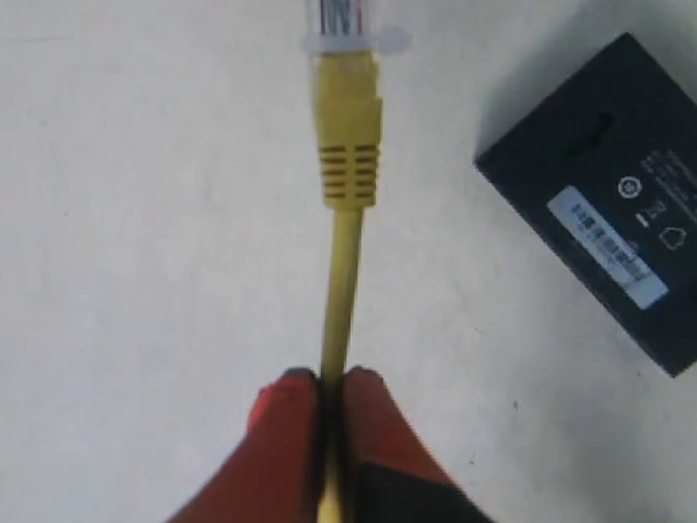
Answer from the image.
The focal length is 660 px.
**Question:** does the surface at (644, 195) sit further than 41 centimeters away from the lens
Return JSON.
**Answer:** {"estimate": false}

